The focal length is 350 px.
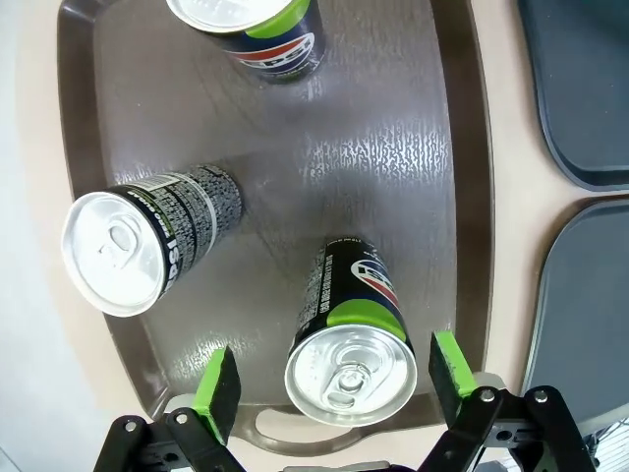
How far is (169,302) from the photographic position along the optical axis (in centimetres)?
26.2

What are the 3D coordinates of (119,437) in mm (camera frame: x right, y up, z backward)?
(-56, -51, -78)

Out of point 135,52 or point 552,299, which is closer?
point 135,52

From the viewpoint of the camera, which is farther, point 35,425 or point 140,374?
point 35,425

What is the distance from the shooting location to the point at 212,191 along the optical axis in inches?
7.14

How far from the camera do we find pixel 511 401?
0.293ft

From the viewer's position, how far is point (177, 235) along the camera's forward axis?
13.3cm

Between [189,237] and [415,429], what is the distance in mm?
239

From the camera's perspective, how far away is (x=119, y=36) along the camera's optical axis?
0.642 feet

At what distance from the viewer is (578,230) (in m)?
0.226

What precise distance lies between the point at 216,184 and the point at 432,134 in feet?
0.451

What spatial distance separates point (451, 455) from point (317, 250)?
0.595 feet

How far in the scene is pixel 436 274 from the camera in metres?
0.243

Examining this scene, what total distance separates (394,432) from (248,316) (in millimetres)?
156

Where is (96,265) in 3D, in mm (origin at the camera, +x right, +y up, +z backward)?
(-92, -4, -125)

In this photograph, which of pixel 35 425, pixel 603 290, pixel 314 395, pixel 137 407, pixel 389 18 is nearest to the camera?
pixel 314 395

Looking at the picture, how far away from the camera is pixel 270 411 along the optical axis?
289 millimetres
